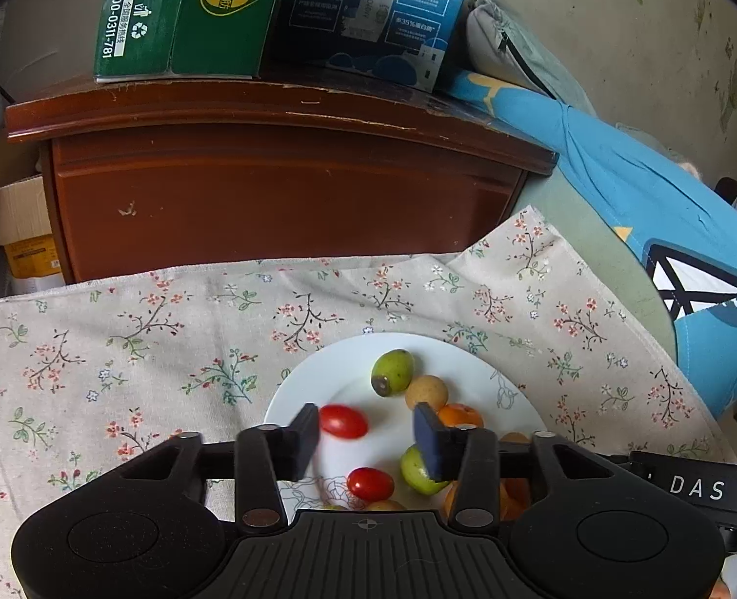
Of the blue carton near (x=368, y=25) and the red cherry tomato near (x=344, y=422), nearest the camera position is the red cherry tomato.
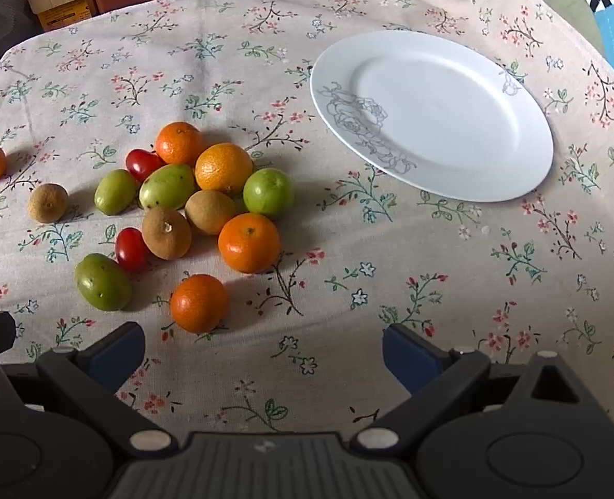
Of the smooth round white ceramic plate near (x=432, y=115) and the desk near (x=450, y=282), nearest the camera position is the desk.
